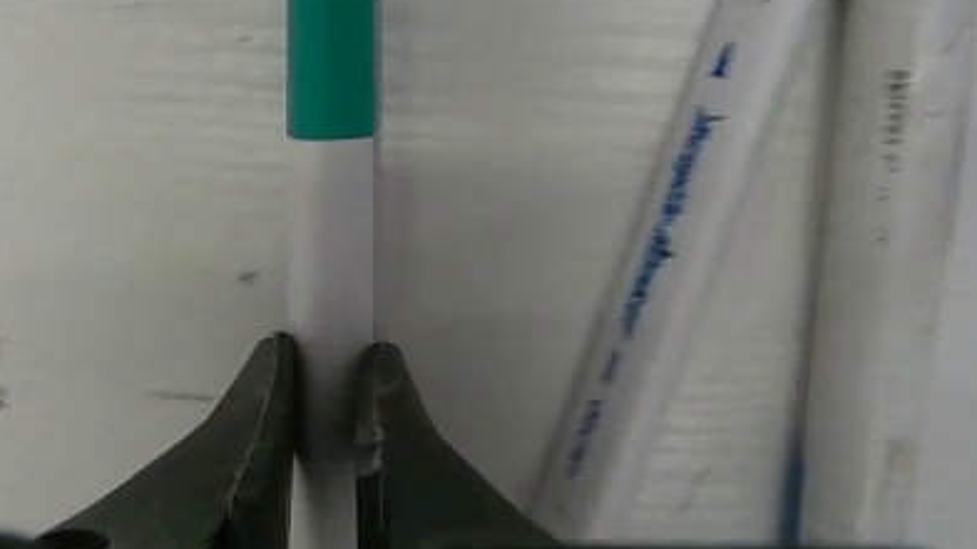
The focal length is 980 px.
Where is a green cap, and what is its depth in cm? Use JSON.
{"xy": [331, 26], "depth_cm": 13.1}
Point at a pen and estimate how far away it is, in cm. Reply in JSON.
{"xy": [329, 229], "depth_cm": 13.7}
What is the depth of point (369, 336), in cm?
14.3
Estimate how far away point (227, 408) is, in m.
0.113
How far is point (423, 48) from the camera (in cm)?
14.0
